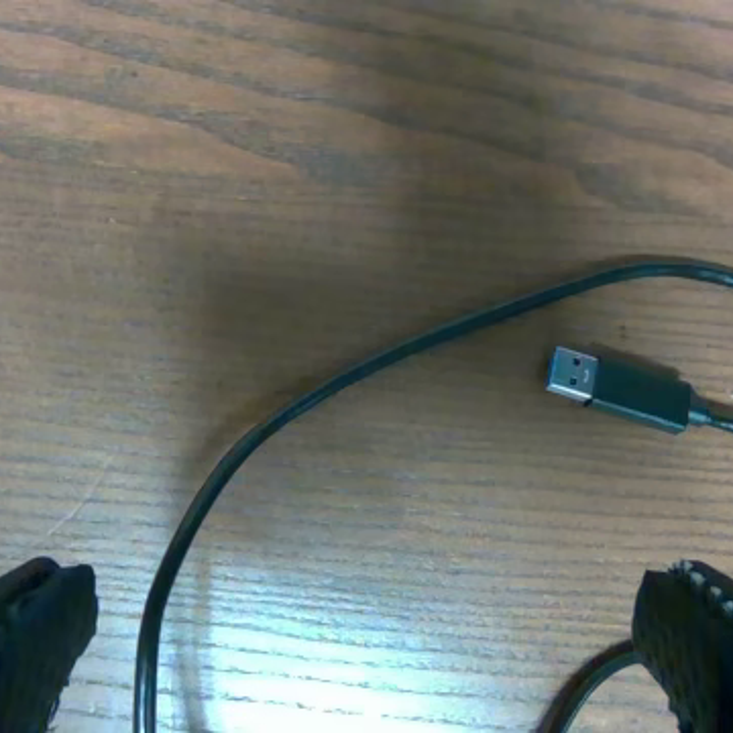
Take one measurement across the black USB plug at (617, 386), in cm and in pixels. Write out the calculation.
Actual size ≈ 4.2 cm
Edges: (550, 365), (693, 411)
Apparent size = √((693 - 550)² + (411 - 365)²) = 150 px
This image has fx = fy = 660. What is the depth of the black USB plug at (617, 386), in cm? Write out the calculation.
Distance = focal length × actual size / apparent size = 660 × 4.2 / 150 = 18.5 cm
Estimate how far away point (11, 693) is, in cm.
8.0
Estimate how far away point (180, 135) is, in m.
0.18
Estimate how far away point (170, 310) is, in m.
0.18
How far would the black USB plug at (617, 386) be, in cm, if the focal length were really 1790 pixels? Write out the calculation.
Distance = focal length × actual size / apparent size = 1790 × 4.2 / 150 = 50.1 cm
